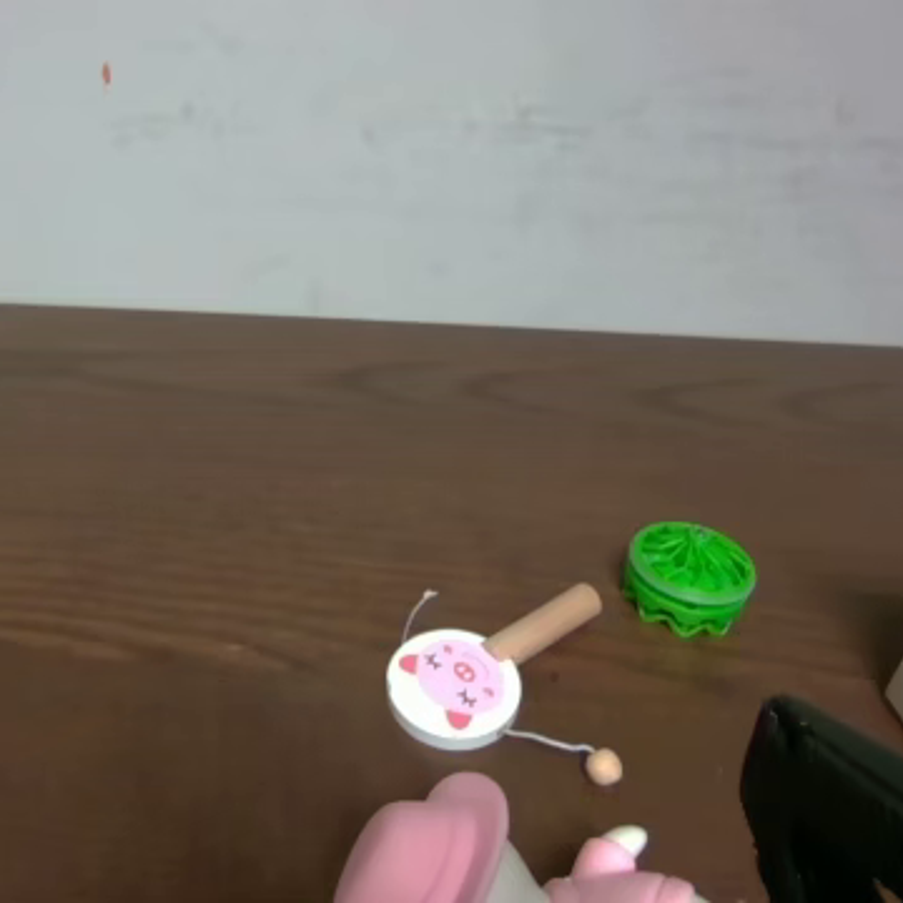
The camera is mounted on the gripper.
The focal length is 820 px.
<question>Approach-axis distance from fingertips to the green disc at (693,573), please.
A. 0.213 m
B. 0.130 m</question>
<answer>A</answer>
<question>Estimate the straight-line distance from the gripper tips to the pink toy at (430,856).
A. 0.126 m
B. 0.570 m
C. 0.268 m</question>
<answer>A</answer>
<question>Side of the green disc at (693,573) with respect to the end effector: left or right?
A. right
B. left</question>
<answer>A</answer>
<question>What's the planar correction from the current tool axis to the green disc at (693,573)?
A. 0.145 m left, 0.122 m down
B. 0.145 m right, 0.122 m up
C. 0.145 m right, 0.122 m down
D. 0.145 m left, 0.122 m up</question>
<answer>C</answer>
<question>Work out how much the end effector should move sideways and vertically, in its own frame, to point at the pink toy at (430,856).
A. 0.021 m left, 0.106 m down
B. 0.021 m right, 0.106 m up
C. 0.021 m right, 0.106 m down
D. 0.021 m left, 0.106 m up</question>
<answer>C</answer>
